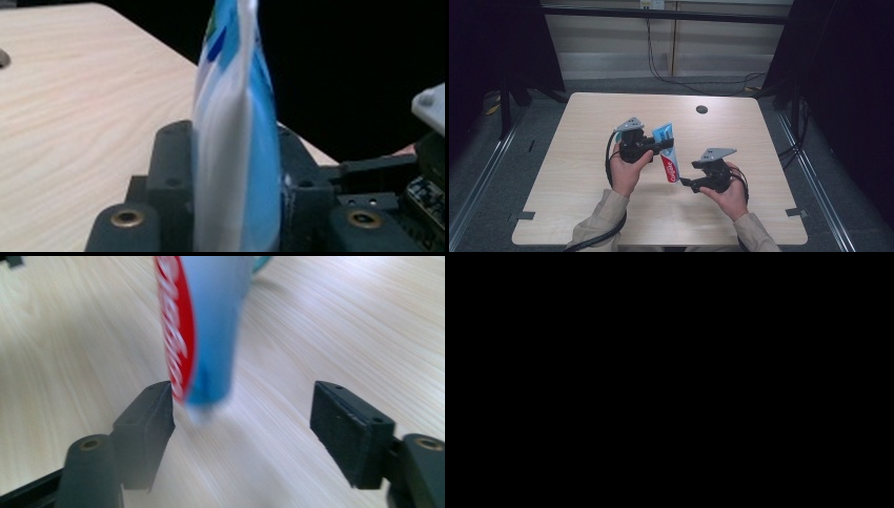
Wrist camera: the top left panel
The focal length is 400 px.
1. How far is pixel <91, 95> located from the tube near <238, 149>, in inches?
Just about 14.3 inches.
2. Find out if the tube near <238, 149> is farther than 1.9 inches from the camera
yes
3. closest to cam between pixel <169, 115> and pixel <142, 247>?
pixel <142, 247>
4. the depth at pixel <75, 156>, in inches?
Its depth is about 12.9 inches.
